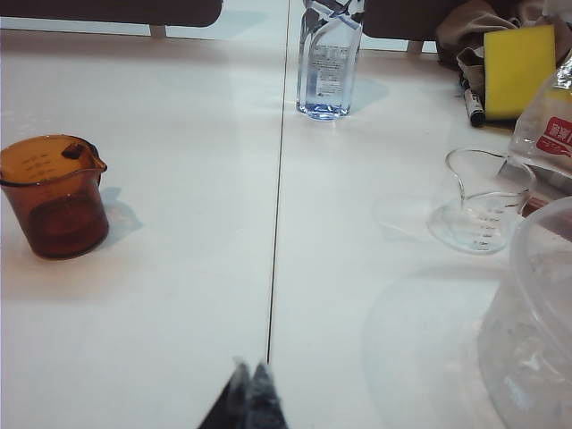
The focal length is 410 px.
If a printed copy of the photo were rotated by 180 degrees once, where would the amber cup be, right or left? Right.
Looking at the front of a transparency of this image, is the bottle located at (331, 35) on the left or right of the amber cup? Right.
